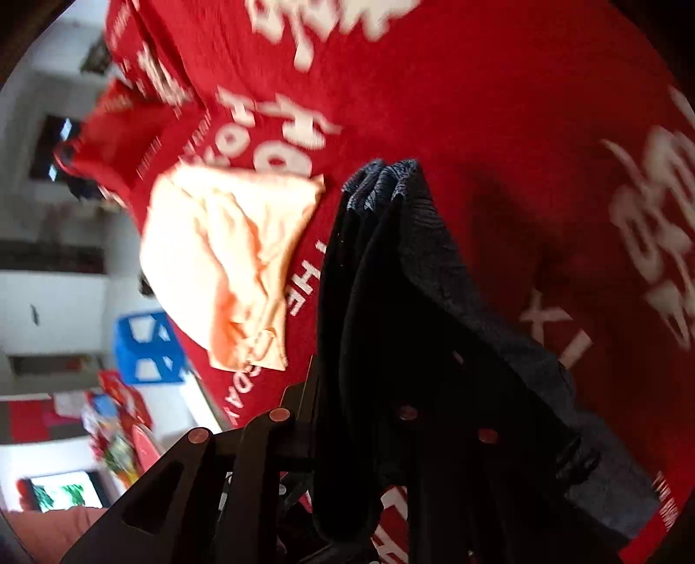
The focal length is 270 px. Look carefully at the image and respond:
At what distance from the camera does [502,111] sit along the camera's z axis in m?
0.151

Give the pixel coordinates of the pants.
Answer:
(413,326)

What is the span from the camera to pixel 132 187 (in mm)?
683

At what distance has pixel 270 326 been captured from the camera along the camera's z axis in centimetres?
34.7

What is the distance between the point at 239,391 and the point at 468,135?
0.456m

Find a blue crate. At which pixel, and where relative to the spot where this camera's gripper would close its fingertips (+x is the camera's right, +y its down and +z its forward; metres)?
[148,347], offset (-0.979, 0.227, 0.953)

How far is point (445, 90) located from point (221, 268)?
1.227ft

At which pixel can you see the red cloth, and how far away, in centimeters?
(478, 109), 16.9 centimeters

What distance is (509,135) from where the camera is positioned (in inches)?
6.77

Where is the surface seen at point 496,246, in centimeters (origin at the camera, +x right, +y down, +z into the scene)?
(16.5, -5.3, 24.8)

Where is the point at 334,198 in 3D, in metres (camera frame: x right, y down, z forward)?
(-0.009, -0.123, 0.326)

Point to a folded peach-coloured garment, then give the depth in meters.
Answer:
[226,260], 0.372 meters

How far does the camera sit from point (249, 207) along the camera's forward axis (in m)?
0.367

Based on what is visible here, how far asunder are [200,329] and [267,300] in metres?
0.171

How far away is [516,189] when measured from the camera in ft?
0.738

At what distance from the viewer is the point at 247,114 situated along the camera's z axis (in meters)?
0.438

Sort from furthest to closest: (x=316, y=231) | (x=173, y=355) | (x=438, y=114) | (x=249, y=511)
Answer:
(x=173, y=355) > (x=316, y=231) > (x=438, y=114) > (x=249, y=511)

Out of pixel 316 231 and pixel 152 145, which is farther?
pixel 152 145

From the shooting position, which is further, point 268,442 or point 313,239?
point 313,239

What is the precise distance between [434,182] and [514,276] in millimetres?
139

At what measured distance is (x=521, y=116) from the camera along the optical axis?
5.57 inches
